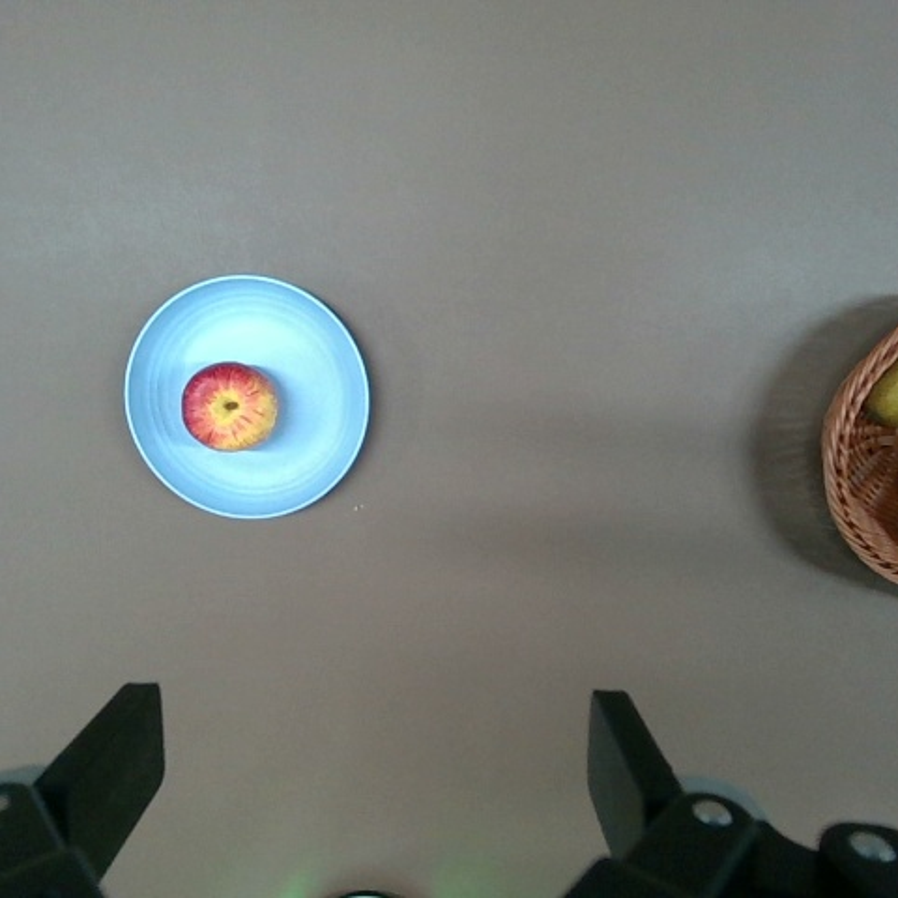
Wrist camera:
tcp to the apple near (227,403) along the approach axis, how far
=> Approx. 39.5 cm.
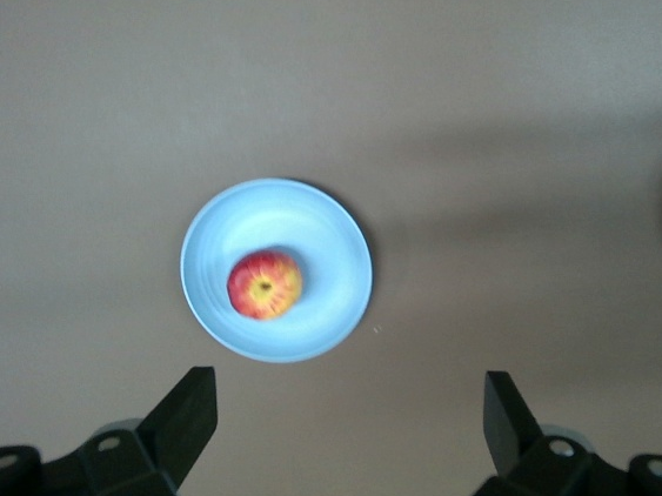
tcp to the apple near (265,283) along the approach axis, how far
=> Approx. 27.5 cm.
